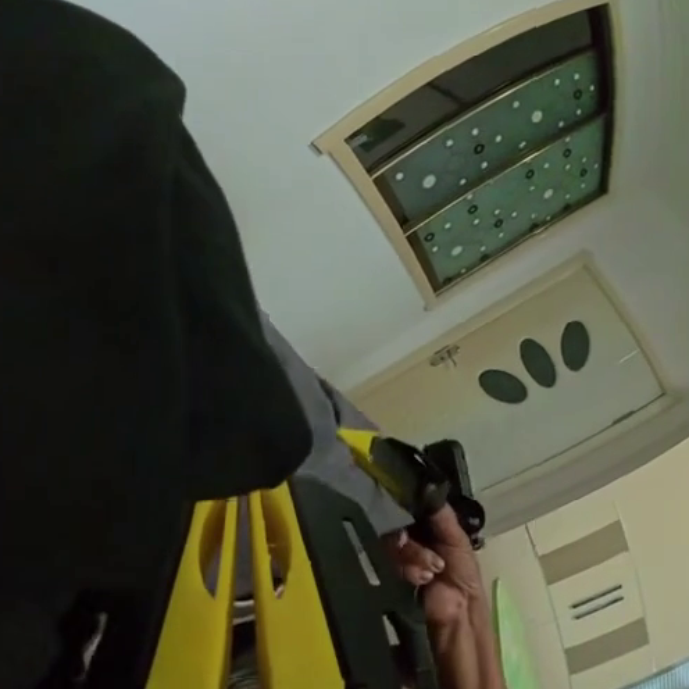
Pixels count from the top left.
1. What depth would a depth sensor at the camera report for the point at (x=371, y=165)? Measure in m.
The point at (x=371, y=165) sits about 1.97 metres away.
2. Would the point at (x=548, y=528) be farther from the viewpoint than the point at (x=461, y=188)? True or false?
False.
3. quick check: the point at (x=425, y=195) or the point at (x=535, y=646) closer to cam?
The point at (x=535, y=646) is the nearer one.
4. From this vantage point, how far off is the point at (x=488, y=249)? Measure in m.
Estimated at 2.75 metres.
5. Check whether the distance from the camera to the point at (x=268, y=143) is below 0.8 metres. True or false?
False.
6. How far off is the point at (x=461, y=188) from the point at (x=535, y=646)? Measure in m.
Around 2.51 metres.
